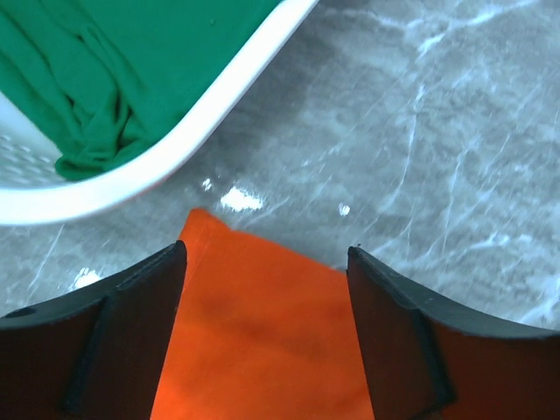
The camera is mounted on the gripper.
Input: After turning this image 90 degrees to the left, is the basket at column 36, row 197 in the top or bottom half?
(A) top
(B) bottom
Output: B
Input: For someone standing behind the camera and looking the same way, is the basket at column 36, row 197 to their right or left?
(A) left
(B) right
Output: A
